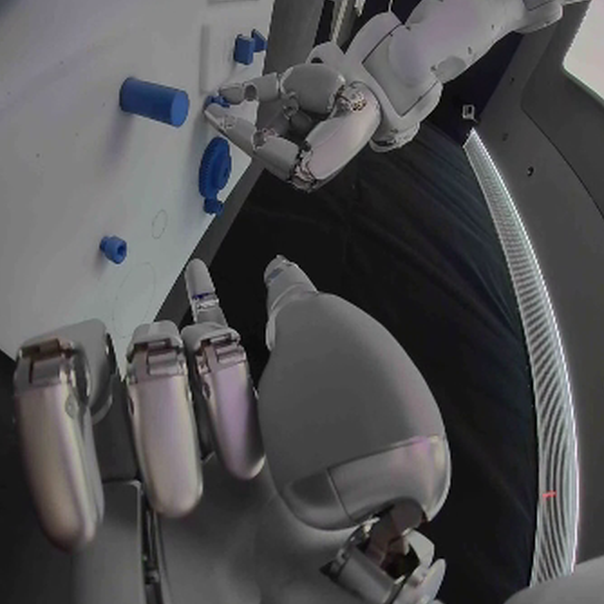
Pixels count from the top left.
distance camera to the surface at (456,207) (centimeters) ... 158
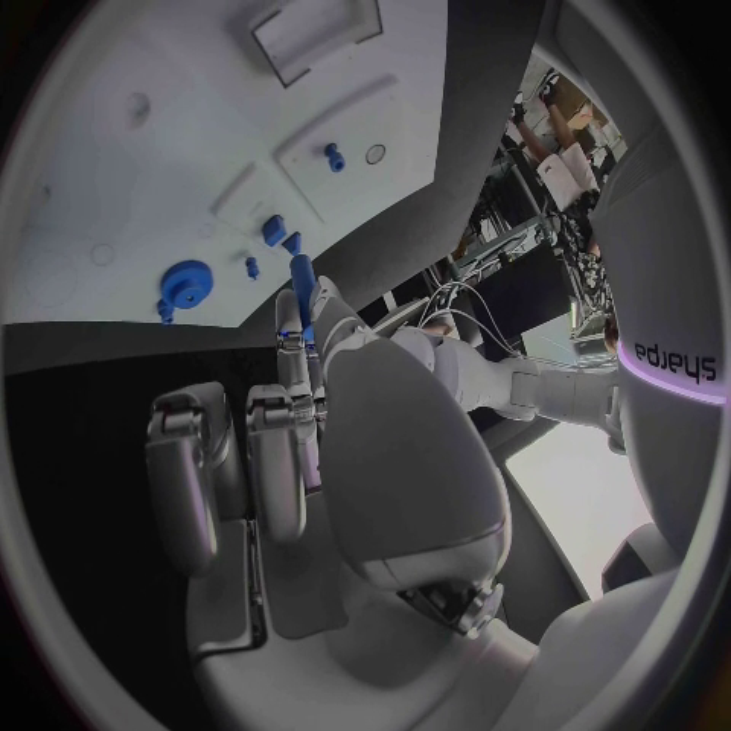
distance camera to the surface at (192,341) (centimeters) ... 29
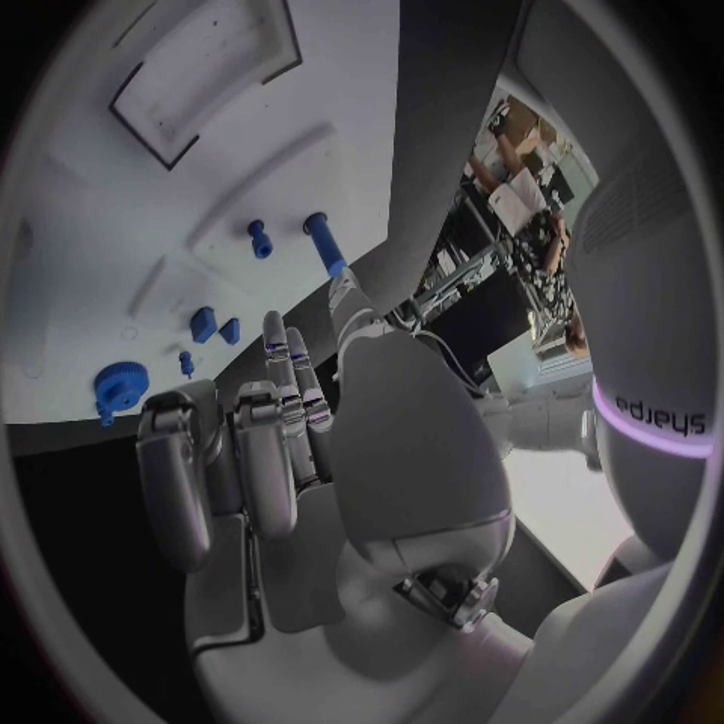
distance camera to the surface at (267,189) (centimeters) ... 10
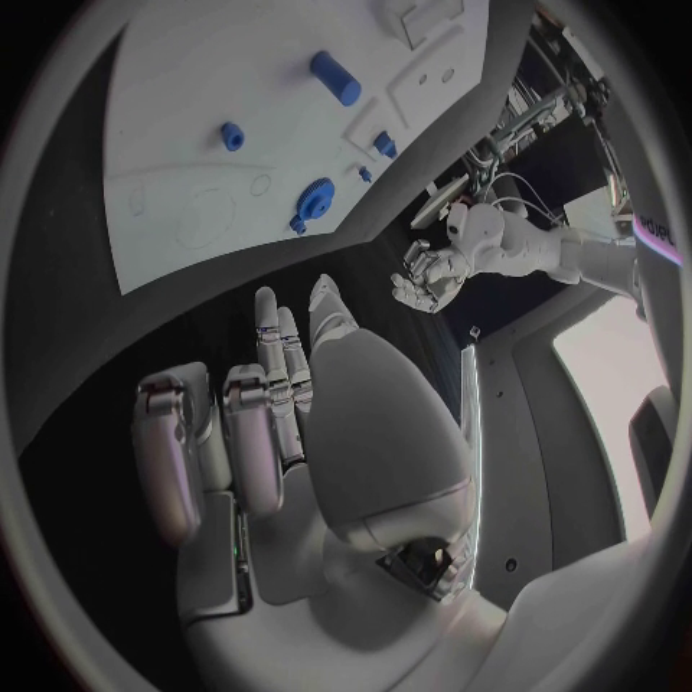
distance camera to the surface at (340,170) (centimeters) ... 23
